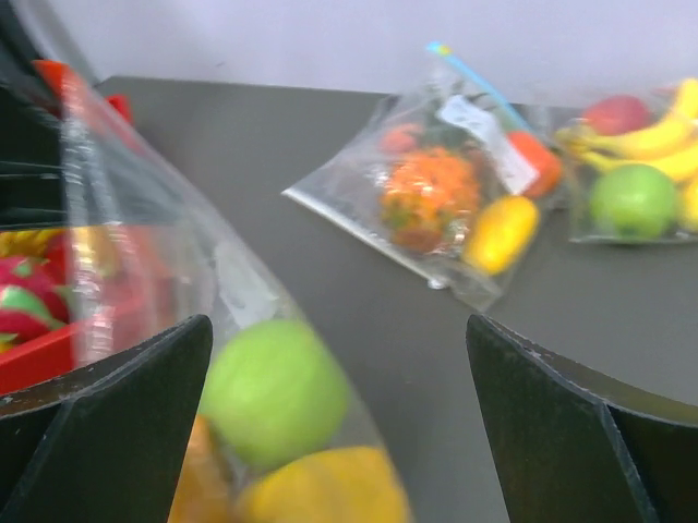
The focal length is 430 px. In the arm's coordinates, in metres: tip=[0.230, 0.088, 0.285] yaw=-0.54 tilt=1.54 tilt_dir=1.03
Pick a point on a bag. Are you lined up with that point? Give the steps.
Bag: at (447, 180)
Where the gripper would land if it went straight down: (387, 485)
Gap right in the picture ≈ 0.079 m
Gap up in the picture ≈ 0.235 m
Picture right, in the arm's axes = (cos(yaw), sin(yaw)) = (cos(-0.54), sin(-0.54)) = (0.858, -0.514)
Picture up, in the arm's axes = (-sin(yaw), cos(yaw)) = (0.514, 0.858)
Move = gap right × picture right + gap up × picture up = 0.079 × (0.858, -0.514) + 0.235 × (0.514, 0.858) = (0.189, 0.161) m
New position = tip + move = (0.230, 0.088) + (0.189, 0.161) = (0.419, 0.249) m
Length of the move = √(0.189² + 0.161²) = 0.248 m
Lined up (within 0.02 m)? 0.248 ≥ 0.02, so no
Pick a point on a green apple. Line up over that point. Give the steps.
Green apple: at (634, 201)
Where the gripper would land if it went straight down: (387, 485)
Gap right in the picture ≈ 0.265 m
Gap up in the picture ≈ 0.231 m
Picture right, in the arm's axes = (cos(yaw), sin(yaw)) = (cos(-0.54), sin(-0.54)) = (0.858, -0.514)
Picture up, in the arm's axes = (-sin(yaw), cos(yaw)) = (0.514, 0.858)
Move = gap right × picture right + gap up × picture up = 0.265 × (0.858, -0.514) + 0.231 × (0.514, 0.858) = (0.346, 0.062) m
New position = tip + move = (0.230, 0.088) + (0.346, 0.062) = (0.576, 0.150) m
Length of the move = √(0.346² + 0.062²) = 0.352 m
Lined up before the move (within 0.02 m)? 0.352 ≥ 0.02, so no
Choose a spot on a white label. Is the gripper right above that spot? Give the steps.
White label: at (517, 173)
Where the gripper would land if it went straight down: (387, 485)
Gap right in the picture ≈ 0.157 m
Gap up in the picture ≈ 0.269 m
Picture right, in the arm's axes = (cos(yaw), sin(yaw)) = (cos(-0.54), sin(-0.54)) = (0.858, -0.514)
Picture up, in the arm's axes = (-sin(yaw), cos(yaw)) = (0.514, 0.858)
Move = gap right × picture right + gap up × picture up = 0.157 × (0.858, -0.514) + 0.269 × (0.514, 0.858) = (0.273, 0.150) m
New position = tip + move = (0.230, 0.088) + (0.273, 0.150) = (0.503, 0.238) m
Length of the move = √(0.273² + 0.150²) = 0.311 m
Lined up (within 0.02 m)? 0.311 ≥ 0.02, so no
